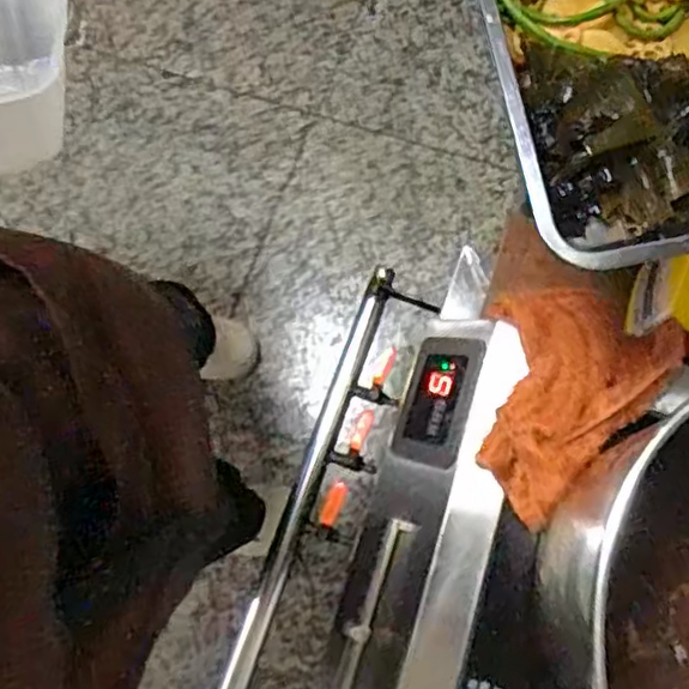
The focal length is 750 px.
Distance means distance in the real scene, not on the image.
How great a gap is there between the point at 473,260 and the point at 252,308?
0.57m

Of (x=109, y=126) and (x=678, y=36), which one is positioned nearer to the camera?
(x=678, y=36)

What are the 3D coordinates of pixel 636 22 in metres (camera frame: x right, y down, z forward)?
(0.256, -0.283, 0.593)

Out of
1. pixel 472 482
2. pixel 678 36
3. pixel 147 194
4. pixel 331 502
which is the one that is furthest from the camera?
pixel 147 194

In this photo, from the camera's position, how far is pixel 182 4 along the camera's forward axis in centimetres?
155.9

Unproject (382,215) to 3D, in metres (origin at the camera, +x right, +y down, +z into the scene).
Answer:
(0.073, -0.250, 1.419)

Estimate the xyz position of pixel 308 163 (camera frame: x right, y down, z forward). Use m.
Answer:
(-0.071, -0.355, 1.447)

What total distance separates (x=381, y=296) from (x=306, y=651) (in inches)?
22.79

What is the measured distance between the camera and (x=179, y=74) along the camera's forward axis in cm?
153.0

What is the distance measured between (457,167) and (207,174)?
0.49 metres

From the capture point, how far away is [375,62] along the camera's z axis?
149.2cm

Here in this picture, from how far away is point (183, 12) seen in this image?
1.55m

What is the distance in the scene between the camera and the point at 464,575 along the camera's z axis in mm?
687

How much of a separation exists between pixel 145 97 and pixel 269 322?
0.55 meters

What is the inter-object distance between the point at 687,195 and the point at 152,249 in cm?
111.2

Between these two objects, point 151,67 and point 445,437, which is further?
point 151,67

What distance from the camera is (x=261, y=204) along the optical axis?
4.776 ft

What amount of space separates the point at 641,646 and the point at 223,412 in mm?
863

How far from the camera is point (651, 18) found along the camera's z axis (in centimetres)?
60.2

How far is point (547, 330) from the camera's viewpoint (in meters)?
0.69

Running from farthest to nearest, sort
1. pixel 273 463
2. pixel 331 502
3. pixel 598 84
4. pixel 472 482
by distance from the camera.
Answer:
pixel 273 463, pixel 331 502, pixel 472 482, pixel 598 84

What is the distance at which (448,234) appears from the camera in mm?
1383

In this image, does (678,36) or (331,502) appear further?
(331,502)
